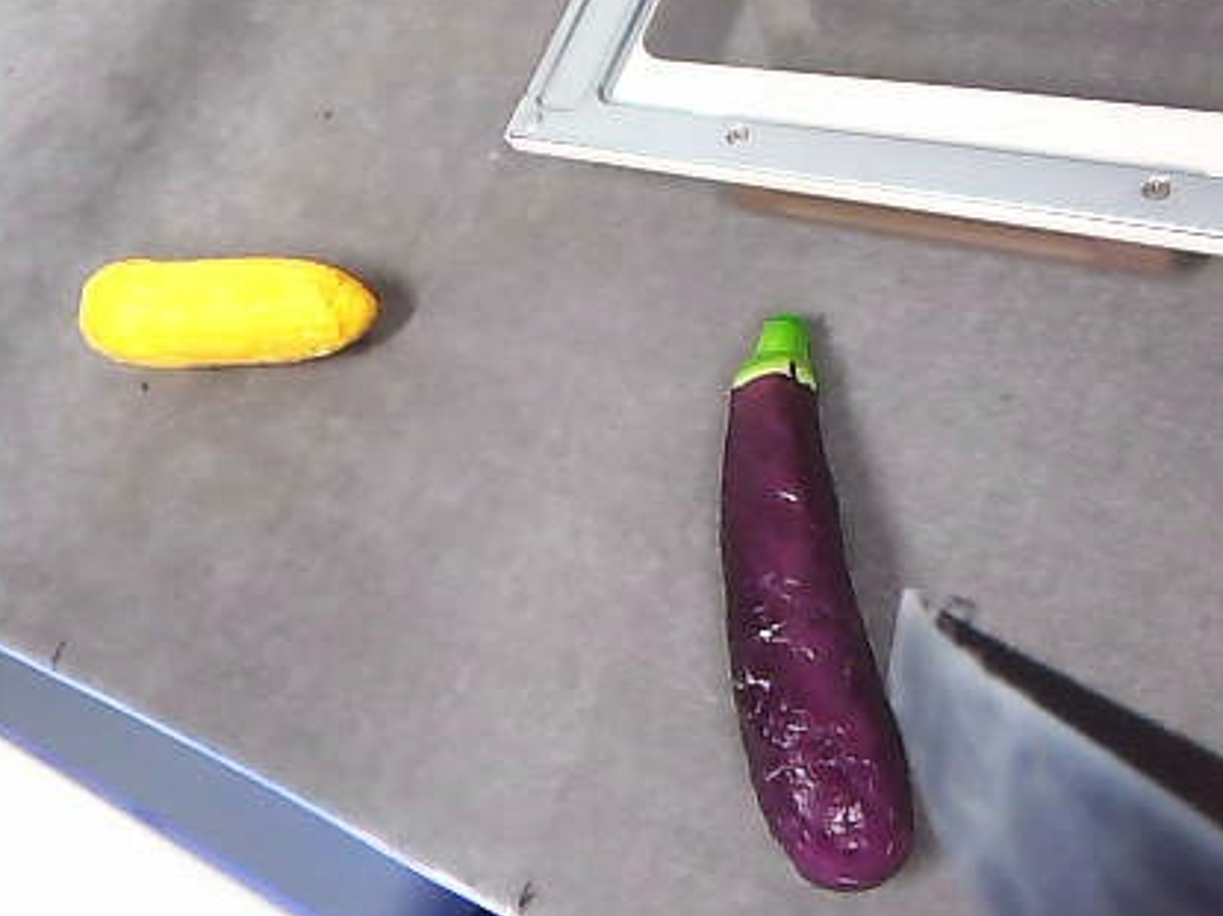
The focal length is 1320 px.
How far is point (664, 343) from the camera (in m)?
0.452
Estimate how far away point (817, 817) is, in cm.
33.7
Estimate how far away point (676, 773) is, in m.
0.395
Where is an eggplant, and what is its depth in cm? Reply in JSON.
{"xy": [829, 773], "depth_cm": 33.8}
